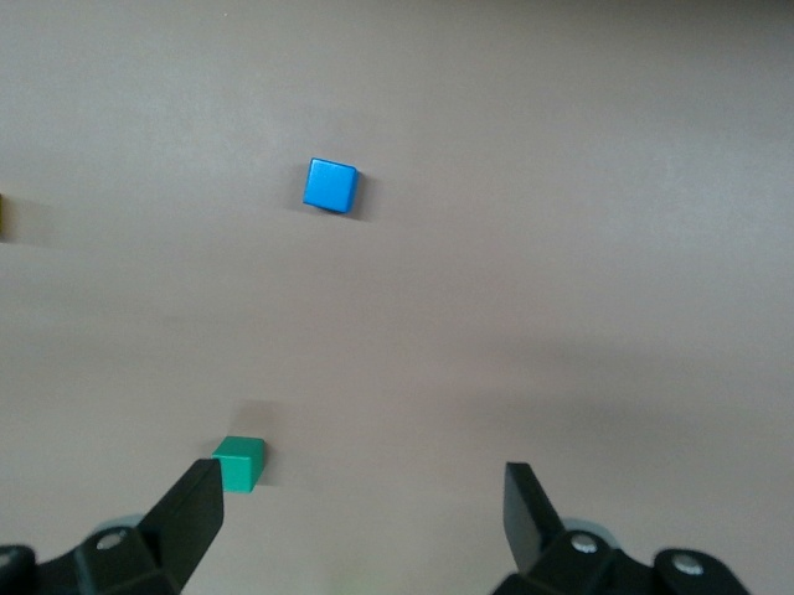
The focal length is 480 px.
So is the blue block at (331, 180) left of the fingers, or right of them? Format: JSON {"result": "left"}
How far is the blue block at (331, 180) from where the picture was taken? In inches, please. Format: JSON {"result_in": 20.4}
